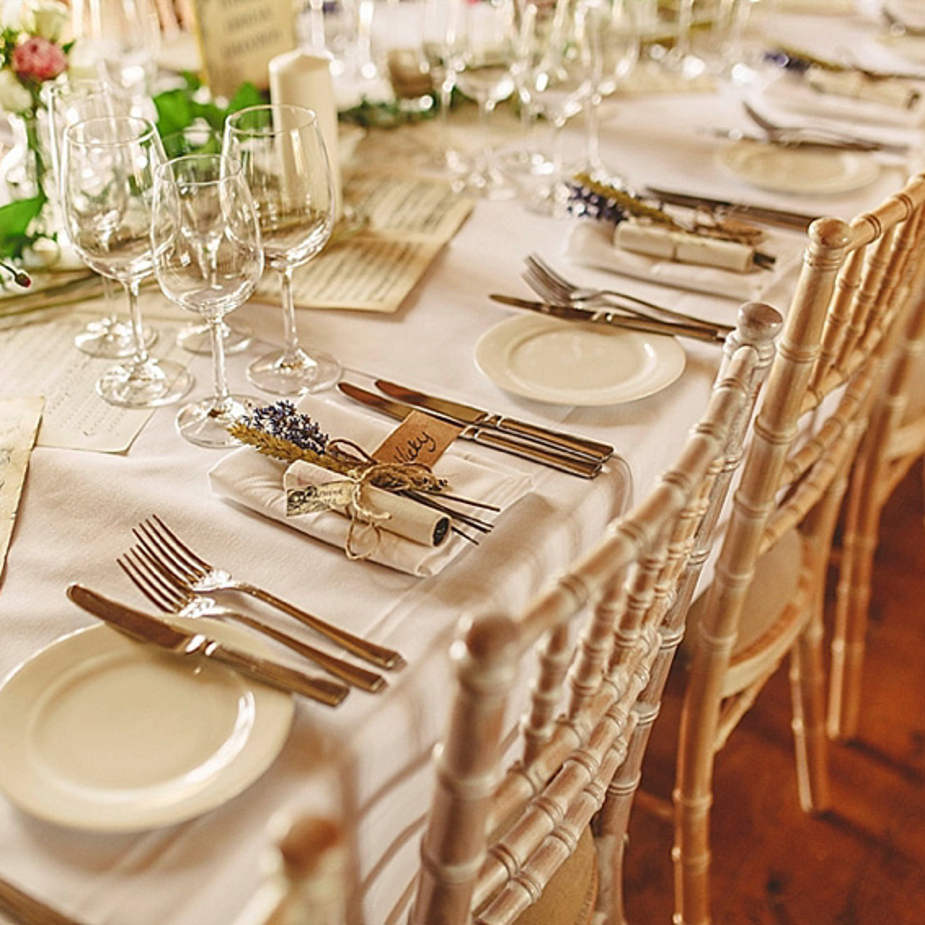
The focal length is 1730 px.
Prompt: Now determine: the silver knife at <204, 646> or the clear wine glass at <208, 273>, which is farther from the camera?
A: the clear wine glass
B: the silver knife
Response: A

Prompt: will need to grip the clear wine glass at <208, 273>, how wide is it
A: 6.8 cm
B: 30.0 cm
C: 14.2 cm
D: 63.1 cm
Response: A

Prompt: Which is further off, the white wine glass at <118, 237> or the white dinner plate at <128, 733>?
A: the white dinner plate
B: the white wine glass
Response: B

Prompt: Depth to the linen napkin at <328, 524>, please.
A: 60.5 cm
B: 174.9 cm
C: 102.9 cm
D: 35.6 cm
Response: C

Prompt: What is the maximum extent of the clear wine glass at <208, 273>?
A: 10.3 cm
B: 18.2 cm
Response: B

Prompt: I'd like the real length of the linen napkin at <328, 524>, please.
A: 19.1 cm
B: 29.6 cm
C: 45.8 cm
D: 70.9 cm
Response: A

Prompt: The silver knife at <204, 646> — real length?
A: 30.5 cm
B: 16.1 cm
Response: B

